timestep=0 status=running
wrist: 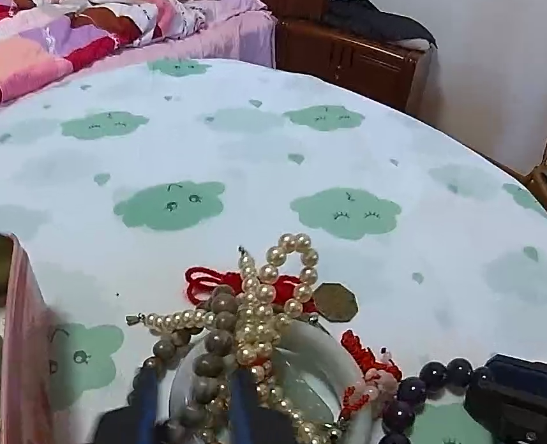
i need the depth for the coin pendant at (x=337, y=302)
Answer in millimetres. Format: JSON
{"value_mm": 187}
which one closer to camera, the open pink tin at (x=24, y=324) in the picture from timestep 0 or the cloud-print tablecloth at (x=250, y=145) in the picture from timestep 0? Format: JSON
{"value": "open pink tin"}
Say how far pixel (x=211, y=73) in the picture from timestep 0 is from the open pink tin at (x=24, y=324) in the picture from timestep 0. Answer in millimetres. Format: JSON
{"value_mm": 323}
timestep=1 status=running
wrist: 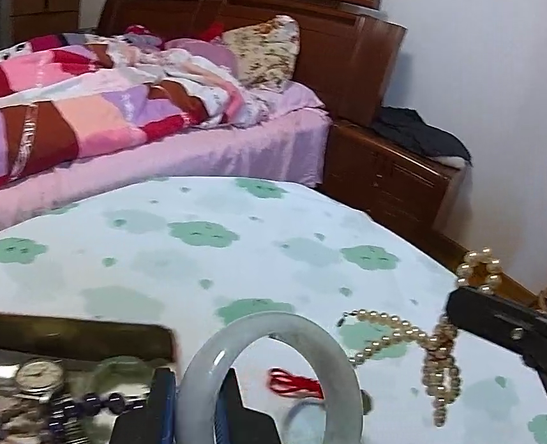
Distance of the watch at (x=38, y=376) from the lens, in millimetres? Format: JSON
{"value_mm": 196}
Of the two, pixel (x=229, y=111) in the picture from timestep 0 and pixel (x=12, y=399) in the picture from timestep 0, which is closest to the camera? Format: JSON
{"value": "pixel (x=12, y=399) in the picture from timestep 0"}
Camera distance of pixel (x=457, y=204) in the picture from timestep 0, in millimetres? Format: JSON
{"value_mm": 261}
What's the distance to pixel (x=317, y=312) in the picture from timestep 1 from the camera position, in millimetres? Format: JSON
{"value_mm": 338}
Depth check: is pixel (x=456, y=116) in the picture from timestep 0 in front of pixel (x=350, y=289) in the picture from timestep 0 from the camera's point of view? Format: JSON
{"value": false}
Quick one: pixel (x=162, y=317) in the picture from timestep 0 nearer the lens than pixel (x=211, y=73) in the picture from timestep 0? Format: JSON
{"value": true}
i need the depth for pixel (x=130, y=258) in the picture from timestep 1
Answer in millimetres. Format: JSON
{"value_mm": 341}
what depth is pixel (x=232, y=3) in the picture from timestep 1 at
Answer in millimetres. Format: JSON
{"value_mm": 1841}
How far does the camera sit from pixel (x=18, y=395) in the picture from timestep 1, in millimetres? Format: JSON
{"value_mm": 180}
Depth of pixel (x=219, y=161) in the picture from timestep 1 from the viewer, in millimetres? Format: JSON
{"value_mm": 1105}
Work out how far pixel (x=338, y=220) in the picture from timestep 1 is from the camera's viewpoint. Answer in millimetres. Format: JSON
{"value_mm": 481}
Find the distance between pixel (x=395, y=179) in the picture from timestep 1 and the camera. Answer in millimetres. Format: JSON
{"value_mm": 1452}
